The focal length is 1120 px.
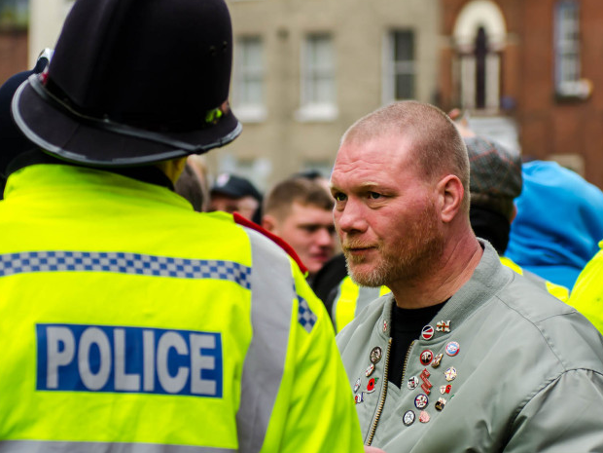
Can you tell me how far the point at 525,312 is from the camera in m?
2.78

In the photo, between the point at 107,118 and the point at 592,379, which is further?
the point at 592,379

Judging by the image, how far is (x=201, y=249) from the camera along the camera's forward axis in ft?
6.78

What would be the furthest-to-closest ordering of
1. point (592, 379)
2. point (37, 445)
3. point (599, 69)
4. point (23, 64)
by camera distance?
point (23, 64), point (599, 69), point (592, 379), point (37, 445)

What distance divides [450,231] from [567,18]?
90.0 ft

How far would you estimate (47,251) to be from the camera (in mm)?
1964

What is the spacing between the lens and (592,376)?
2647 mm

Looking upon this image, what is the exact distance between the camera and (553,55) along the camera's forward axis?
29098mm

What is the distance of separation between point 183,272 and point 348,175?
3.38 ft

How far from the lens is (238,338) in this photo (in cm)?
206

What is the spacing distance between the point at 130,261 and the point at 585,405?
45.9 inches

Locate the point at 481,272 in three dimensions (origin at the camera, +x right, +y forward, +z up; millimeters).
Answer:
(470, 2934, -119)

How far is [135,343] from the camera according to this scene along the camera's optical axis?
1.98 meters

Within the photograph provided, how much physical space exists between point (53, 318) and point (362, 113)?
30.0 meters

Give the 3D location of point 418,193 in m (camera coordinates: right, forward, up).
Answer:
(0.31, 2.93, 0.09)

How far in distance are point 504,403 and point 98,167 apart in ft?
3.76

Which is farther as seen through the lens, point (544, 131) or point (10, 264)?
point (544, 131)

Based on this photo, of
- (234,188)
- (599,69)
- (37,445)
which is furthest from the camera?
(599,69)

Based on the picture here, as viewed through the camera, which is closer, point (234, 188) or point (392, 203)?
point (392, 203)

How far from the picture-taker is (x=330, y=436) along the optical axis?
2110 millimetres

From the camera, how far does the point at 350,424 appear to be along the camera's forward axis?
2.17 meters

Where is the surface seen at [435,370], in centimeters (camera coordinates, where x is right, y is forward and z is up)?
(33, 280, -36)

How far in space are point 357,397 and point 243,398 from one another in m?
0.95
